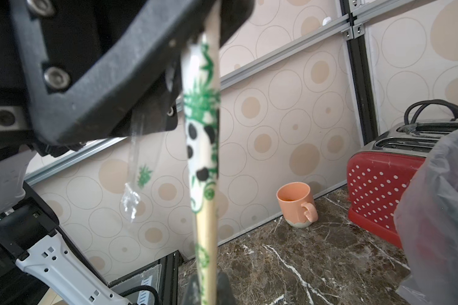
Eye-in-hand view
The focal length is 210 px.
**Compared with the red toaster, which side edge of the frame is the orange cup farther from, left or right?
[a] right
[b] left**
a

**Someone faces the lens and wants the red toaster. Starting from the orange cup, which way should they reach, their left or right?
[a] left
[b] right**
a

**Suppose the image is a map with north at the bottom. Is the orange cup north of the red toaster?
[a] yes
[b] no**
a

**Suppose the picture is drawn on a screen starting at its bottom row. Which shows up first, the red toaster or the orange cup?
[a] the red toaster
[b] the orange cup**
b

